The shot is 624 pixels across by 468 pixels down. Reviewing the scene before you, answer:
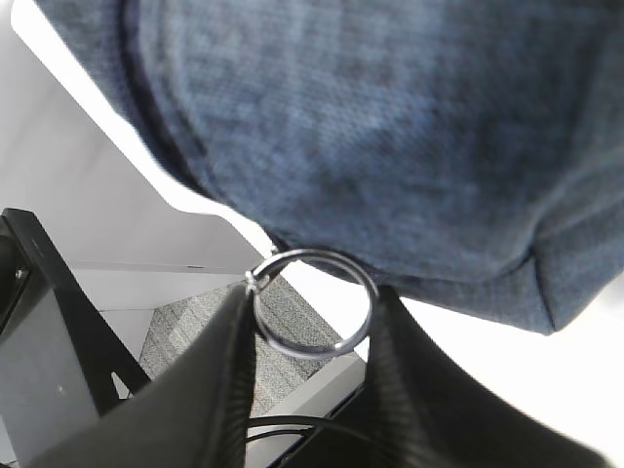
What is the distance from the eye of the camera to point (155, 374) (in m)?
1.422

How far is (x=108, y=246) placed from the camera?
859 mm

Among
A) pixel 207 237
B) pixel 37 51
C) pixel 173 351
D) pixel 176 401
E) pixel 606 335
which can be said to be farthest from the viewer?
pixel 173 351

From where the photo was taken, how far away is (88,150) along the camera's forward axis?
0.723 metres

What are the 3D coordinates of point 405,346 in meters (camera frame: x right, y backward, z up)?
(0.017, -0.088, -0.024)

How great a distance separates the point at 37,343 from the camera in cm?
37.9

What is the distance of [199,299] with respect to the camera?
1348 millimetres

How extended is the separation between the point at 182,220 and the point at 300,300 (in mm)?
372

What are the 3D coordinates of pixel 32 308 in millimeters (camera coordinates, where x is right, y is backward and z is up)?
(-220, -378, -72)

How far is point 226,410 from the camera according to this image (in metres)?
0.070

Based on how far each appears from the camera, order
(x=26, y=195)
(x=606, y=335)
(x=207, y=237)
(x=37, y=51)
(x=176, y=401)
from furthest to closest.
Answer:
(x=207, y=237)
(x=26, y=195)
(x=37, y=51)
(x=606, y=335)
(x=176, y=401)

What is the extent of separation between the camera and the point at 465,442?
6.0 cm

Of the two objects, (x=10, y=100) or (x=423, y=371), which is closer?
(x=423, y=371)

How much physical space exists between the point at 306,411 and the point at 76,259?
47.3 cm

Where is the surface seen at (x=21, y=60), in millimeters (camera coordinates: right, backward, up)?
(-362, -597, 192)

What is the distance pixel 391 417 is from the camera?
8.4 centimetres

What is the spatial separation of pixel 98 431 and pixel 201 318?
1329mm

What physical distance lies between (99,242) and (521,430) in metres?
0.877

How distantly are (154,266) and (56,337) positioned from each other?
1.947 ft

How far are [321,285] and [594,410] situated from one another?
0.143 meters

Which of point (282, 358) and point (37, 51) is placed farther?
point (282, 358)

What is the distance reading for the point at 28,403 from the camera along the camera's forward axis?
394 millimetres
